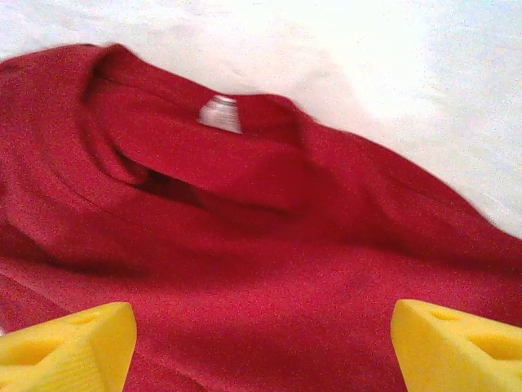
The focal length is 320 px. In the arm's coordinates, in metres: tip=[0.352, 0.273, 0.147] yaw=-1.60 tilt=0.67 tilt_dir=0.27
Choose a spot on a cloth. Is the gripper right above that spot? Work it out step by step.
Cloth: at (269, 269)
Where the gripper would land: (301, 284)
Error right in the picture ~ -0.019 m
Error up in the picture ~ 0.008 m
Picture right, in the arm's axes = (cos(yaw), sin(yaw)) = (cos(-1.60), sin(-1.60)) = (-0.029, -1.000)
Picture up, in the arm's axes = (-sin(yaw), cos(yaw)) = (1.000, -0.029)
Move = error right * picture right + error up * picture up = -0.019 * (-0.029, -1.000) + 0.008 * (1.000, -0.029) = (0.009, 0.019) m
Goal = tip + move = (0.352, 0.273) + (0.009, 0.019) = (0.361, 0.292) m
Length of the move = sqrt(0.009**2 + 0.019**2) = 0.021 m
Lined up (within 0.02 m)? 0.021 >= 0.02, so no
